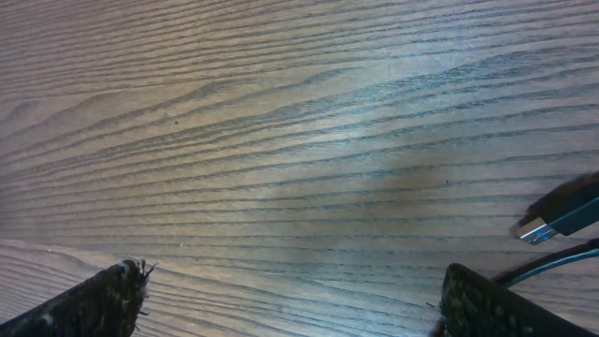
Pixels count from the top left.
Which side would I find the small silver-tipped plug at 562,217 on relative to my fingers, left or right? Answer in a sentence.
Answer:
In the photo, the small silver-tipped plug at 562,217 is found to the right of the gripper.
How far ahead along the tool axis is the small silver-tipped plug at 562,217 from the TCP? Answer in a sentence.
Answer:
Moving straight along its axis, the tool tip reaches the level of the small silver-tipped plug at 562,217 after 3.5 cm.
